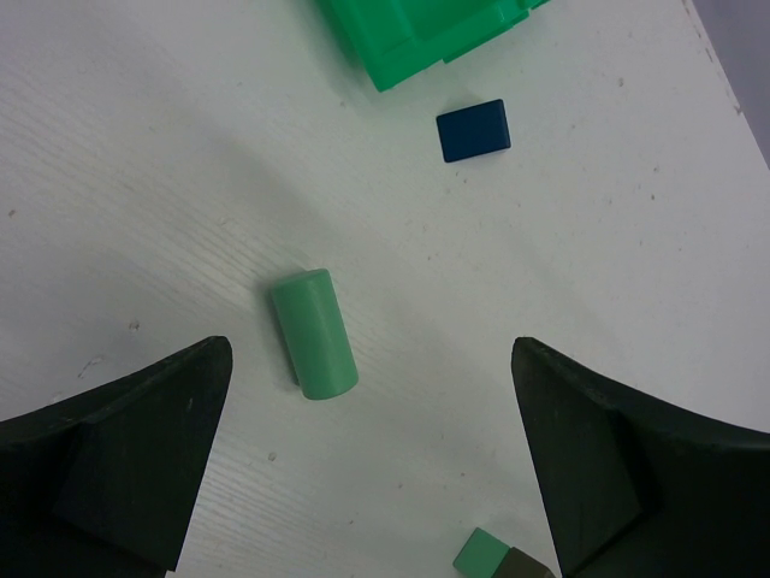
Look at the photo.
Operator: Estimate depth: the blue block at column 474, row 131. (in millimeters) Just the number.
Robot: 286
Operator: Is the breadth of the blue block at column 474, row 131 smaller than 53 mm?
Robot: yes
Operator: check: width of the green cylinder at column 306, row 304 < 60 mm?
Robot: yes
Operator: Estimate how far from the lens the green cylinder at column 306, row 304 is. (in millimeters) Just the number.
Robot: 214
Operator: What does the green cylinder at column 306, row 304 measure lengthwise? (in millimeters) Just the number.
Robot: 60
